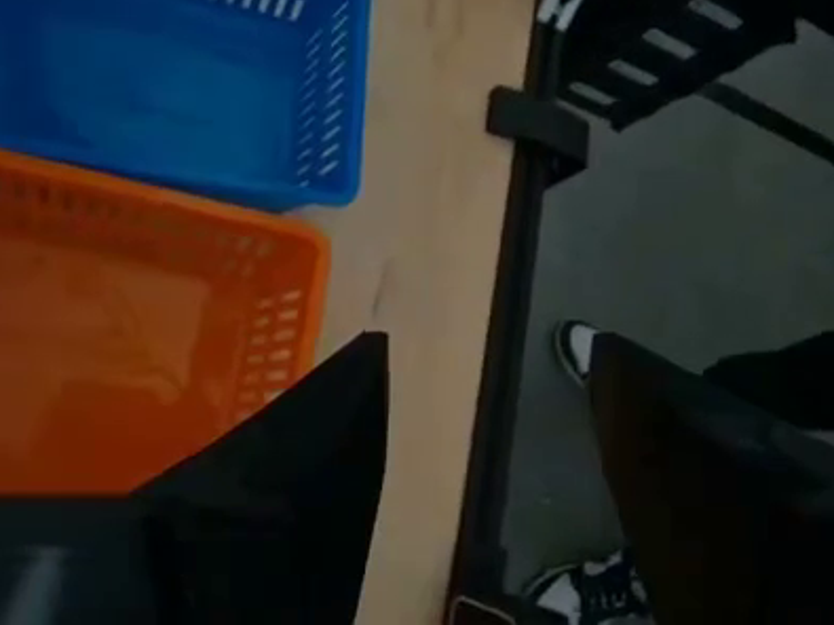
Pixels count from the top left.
Q: How far is the blue basket at [110, 20] from the end effector fingertips, in centimetres? Answer in JSON.
A: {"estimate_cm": 24.9}
Q: How far is the orange basket at [36, 317] from the end effector fingertips, in centimetres? Answer in JSON.
A: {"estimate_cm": 20.0}
